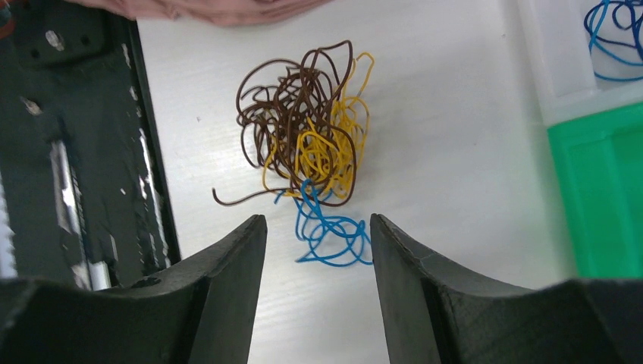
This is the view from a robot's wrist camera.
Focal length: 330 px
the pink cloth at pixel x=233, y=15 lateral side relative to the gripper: left
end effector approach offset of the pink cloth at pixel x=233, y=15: 15.9 centimeters
